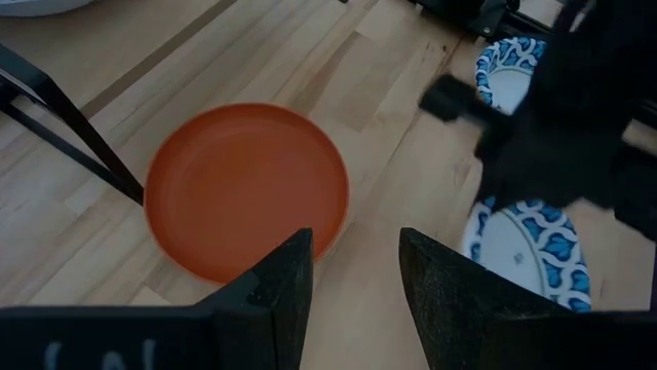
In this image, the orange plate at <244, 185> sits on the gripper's left.
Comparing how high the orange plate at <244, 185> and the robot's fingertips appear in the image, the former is higher.
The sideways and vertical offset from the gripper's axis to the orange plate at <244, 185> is 10.2 centimeters to the left and 6.2 centimeters down.
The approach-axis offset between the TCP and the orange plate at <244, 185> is 23.4 centimeters.
